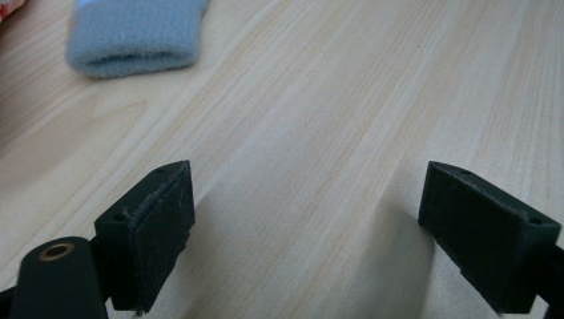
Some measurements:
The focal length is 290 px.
How far off is the surface at (3, 190) from whoever took this picture (centimeters)? No need to be exact. About 11 cm
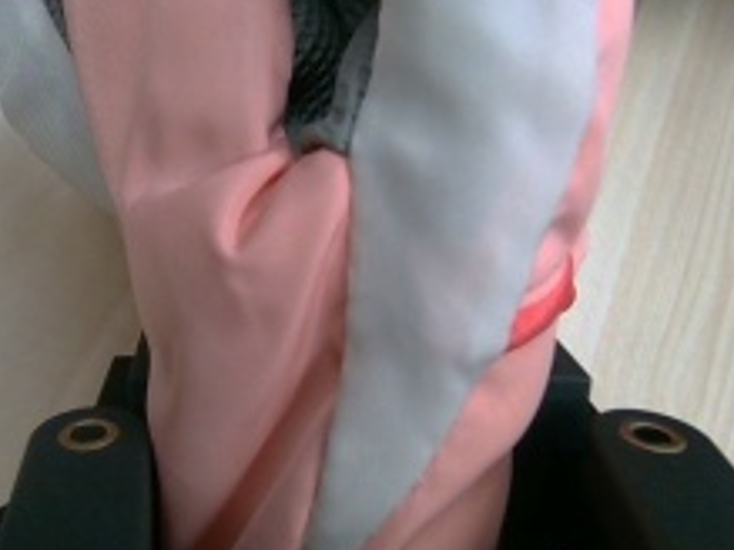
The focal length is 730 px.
How far off is the surface at (303, 155) from whoever took this picture (centimeters)? No need to be exact. About 7 cm
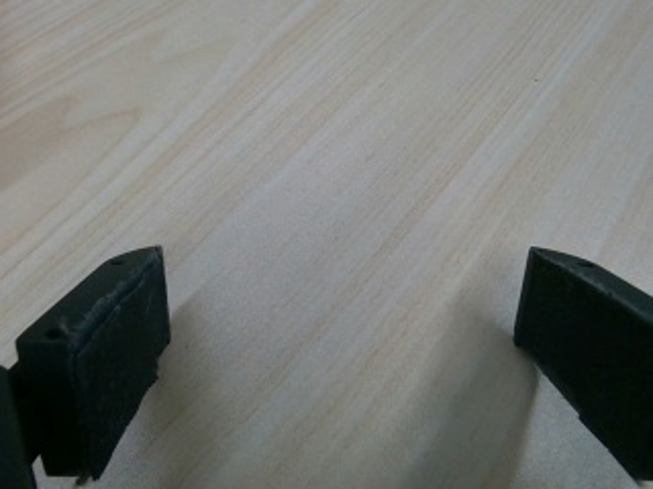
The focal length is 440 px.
How far off is the surface at (349, 396) from whoever took this picture (centimeters)? No need to be exact. About 10 cm
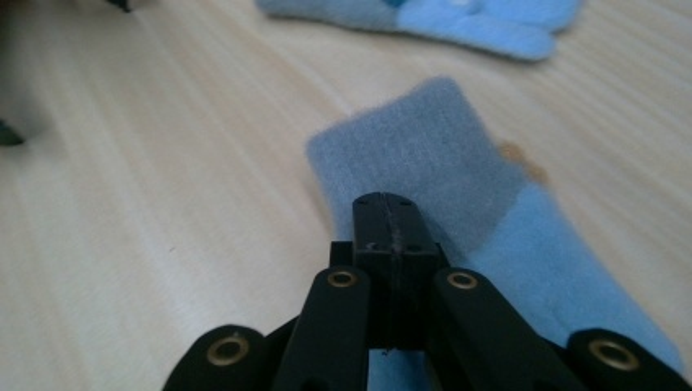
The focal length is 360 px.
How far off is the surface at (444, 181) from whoever took this picture (centimeters)? No need to be exact. About 10 cm
